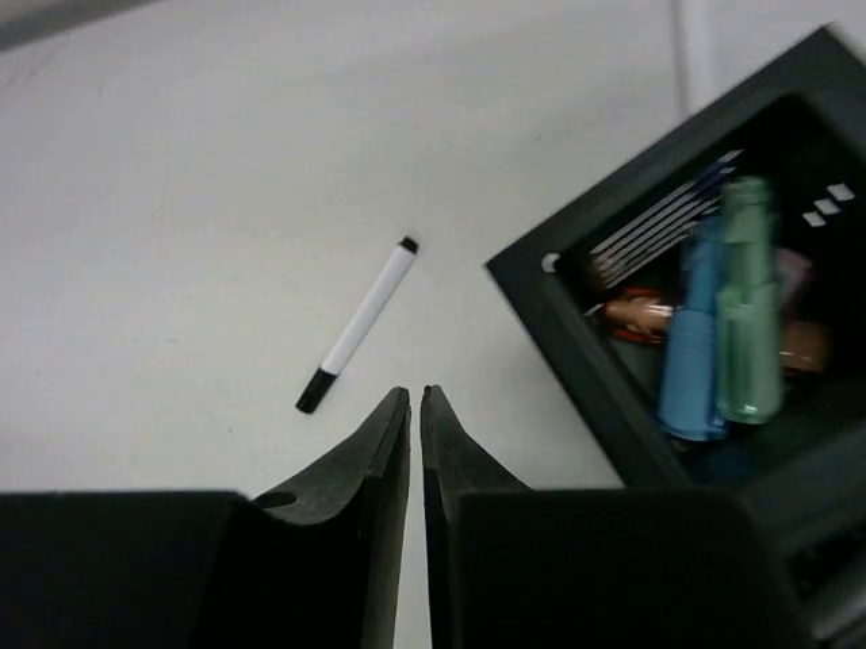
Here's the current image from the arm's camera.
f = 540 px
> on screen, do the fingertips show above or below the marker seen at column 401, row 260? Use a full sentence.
The fingertips appear below the marker seen at column 401, row 260 in the photo.
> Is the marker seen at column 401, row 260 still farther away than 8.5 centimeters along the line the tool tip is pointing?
Yes.
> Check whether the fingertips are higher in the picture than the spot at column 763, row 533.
Yes.
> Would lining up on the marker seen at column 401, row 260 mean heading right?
No.
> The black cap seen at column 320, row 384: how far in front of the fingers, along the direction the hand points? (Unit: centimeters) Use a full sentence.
The approach-axis offset between the TCP and the black cap seen at column 320, row 384 is 9.9 centimeters.
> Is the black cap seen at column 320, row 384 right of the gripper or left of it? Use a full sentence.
In the photo, the black cap seen at column 320, row 384 is found to the left of the gripper.
